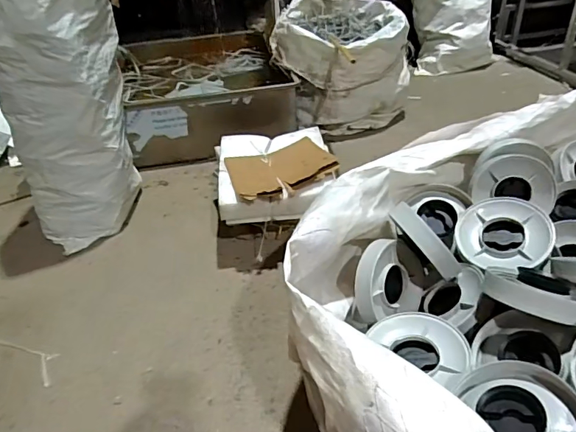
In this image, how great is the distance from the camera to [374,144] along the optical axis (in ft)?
6.721

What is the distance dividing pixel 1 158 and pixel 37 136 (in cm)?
78.5

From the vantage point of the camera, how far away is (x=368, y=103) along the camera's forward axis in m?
1.955

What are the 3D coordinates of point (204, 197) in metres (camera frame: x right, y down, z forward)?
(-0.306, -0.069, 1.653)

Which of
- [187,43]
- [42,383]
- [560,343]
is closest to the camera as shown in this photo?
[560,343]

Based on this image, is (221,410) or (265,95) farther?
(265,95)

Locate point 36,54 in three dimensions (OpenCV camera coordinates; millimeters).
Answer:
(-625, -402, 1110)

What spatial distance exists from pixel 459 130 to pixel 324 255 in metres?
0.504

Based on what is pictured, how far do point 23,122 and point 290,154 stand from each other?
765 millimetres

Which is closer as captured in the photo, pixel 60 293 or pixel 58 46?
pixel 58 46

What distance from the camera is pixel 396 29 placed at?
6.014 feet

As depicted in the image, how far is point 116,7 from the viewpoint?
2263 millimetres

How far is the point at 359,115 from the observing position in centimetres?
196.9

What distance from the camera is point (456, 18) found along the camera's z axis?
2.599 metres

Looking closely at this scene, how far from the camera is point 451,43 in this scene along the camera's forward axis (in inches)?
103.58

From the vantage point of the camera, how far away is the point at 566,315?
63.1cm

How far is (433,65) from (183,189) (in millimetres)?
1784

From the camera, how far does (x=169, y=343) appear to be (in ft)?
3.642

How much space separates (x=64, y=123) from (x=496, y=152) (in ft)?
3.594

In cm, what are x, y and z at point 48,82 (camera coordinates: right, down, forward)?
(-62.2, -34.7, 116.0)

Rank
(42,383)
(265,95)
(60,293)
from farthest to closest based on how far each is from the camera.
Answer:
(265,95) → (60,293) → (42,383)

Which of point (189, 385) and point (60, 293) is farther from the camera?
point (60, 293)

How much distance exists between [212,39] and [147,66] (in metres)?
0.382
